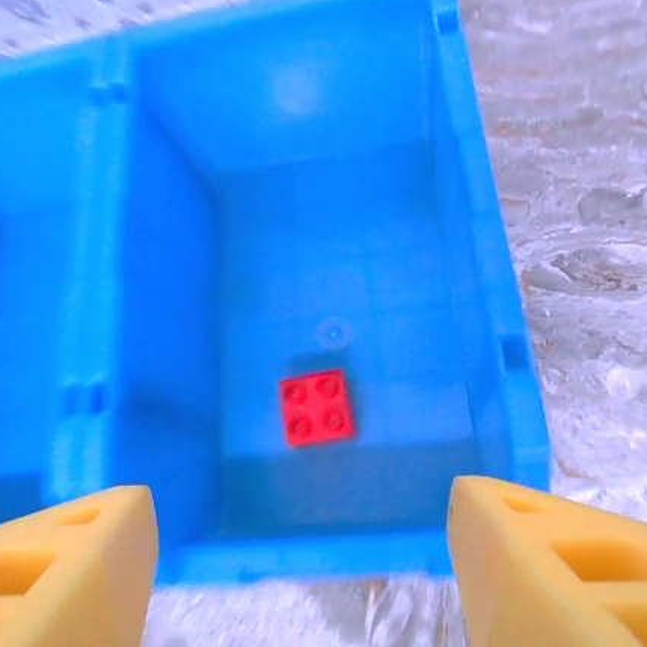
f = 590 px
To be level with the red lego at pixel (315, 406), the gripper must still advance 6.2 in.
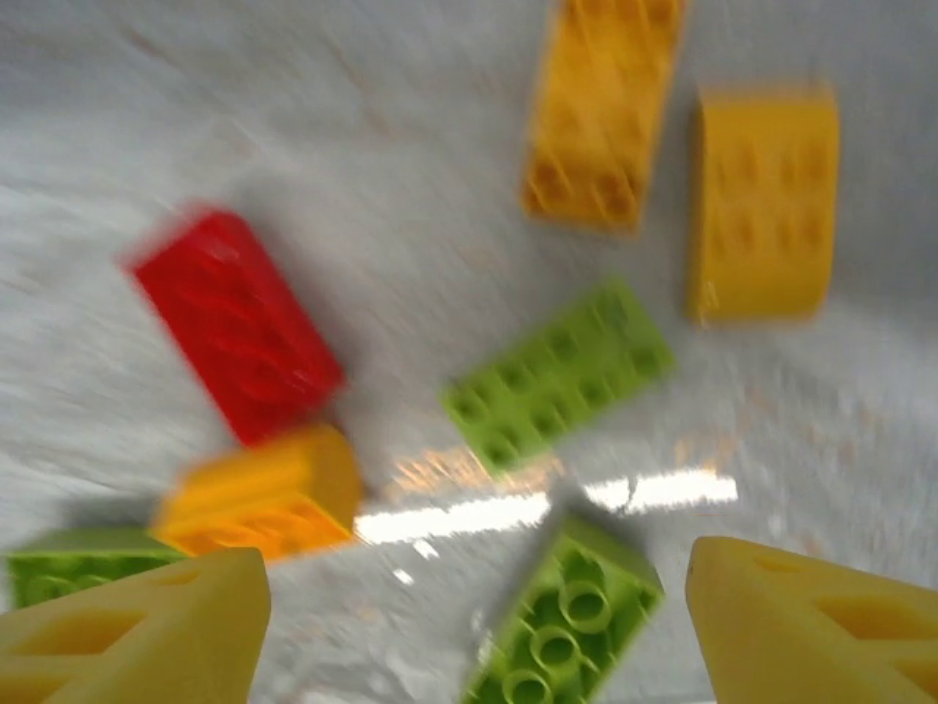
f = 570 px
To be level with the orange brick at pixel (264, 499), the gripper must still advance 2.1 in.
